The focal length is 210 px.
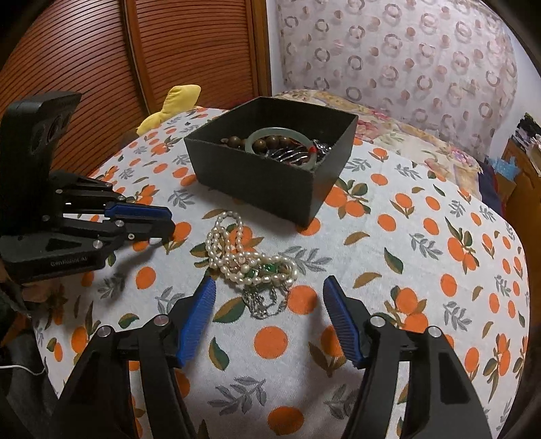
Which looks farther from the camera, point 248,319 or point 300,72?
point 300,72

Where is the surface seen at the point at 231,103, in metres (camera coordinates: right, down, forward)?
(-0.215, -0.710, 1.019)

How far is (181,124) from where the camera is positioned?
1.110ft

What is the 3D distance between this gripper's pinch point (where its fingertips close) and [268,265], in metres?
0.01

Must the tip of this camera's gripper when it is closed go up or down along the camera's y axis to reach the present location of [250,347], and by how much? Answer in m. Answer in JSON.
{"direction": "down", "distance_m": 0.038}

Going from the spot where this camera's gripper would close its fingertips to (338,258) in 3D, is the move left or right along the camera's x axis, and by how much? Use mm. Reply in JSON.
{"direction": "right", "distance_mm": 51}

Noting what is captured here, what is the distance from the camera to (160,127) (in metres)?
0.34

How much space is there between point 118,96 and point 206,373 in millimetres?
928

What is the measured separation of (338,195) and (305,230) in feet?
0.18

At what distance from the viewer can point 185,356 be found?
0.218 ft

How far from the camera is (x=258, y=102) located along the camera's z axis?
0.23m

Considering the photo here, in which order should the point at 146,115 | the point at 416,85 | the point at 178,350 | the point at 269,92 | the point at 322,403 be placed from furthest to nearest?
the point at 269,92
the point at 416,85
the point at 146,115
the point at 322,403
the point at 178,350

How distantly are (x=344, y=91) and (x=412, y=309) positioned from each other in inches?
82.32

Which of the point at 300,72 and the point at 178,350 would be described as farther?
the point at 300,72

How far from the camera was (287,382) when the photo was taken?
9.9cm

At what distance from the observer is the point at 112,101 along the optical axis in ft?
1.71

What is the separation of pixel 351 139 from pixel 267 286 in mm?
163

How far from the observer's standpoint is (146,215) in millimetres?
151

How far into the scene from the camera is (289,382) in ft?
0.32

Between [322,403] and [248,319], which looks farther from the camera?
[248,319]

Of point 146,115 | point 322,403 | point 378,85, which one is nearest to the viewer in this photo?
point 322,403

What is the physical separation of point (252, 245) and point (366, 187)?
0.13m

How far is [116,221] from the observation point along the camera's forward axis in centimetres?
12.1

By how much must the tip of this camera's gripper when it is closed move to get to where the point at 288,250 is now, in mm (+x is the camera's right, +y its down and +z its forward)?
(13, -19, 27)

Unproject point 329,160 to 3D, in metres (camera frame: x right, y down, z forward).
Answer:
(0.044, -0.050, 0.144)

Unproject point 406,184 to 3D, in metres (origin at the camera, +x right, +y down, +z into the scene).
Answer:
(0.156, -0.050, 0.197)

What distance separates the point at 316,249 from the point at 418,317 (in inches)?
3.82
